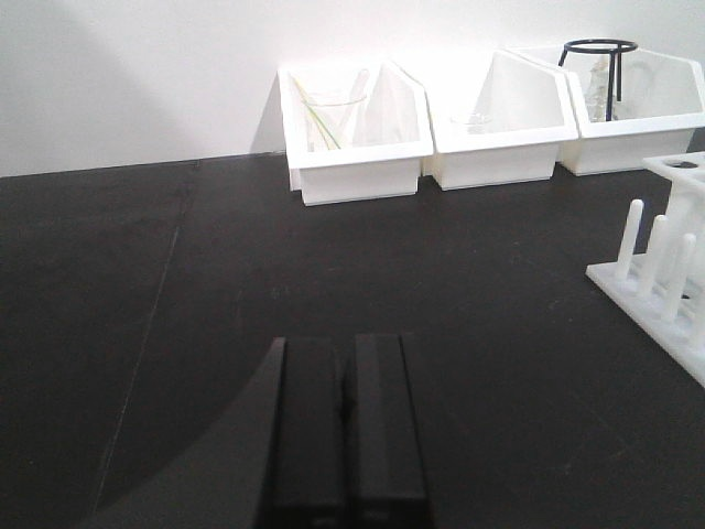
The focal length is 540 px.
Operator: Say the depth of the spot at pixel 397,292. Measure in centimeters.
Robot: about 45.0 centimetres
Operator: I'm checking: the spot at pixel 148,205 further than 28 centimetres from the camera?
Robot: yes
Operator: Between the spot at pixel 197,290 and the spot at pixel 638,202, what's the distance, in centimeters?
Robot: about 35.7 centimetres
Operator: If you measured straight from the spot at pixel 397,292 to the spot at pixel 148,205 with a ruler, what would you get, in centimeters?
Robot: about 34.9 centimetres
Operator: What depth would a depth sensor at the camera report for the spot at pixel 197,290, in centimeters?
Robot: about 47.4 centimetres
Operator: The spot at pixel 598,470 and the spot at pixel 88,399: how much farther off is the second one, in centimeters?
Robot: about 7.2 centimetres
Operator: Give me the range from the camera to the spot at pixel 638,202. Measure in centimeters.
Robot: about 40.3 centimetres
